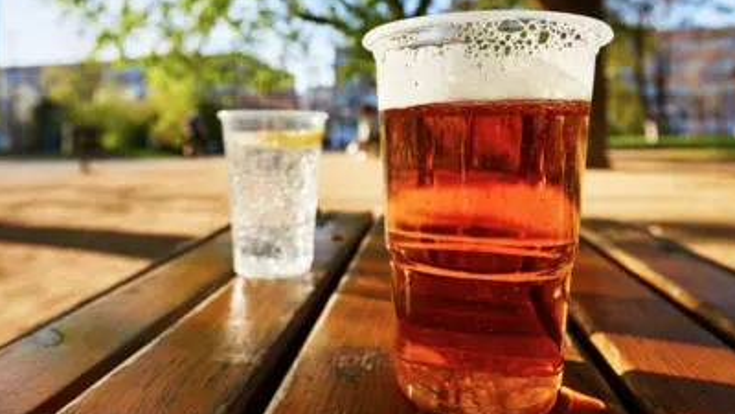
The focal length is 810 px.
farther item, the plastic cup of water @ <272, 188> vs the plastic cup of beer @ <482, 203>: the plastic cup of water
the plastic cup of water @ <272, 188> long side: 10.2 cm
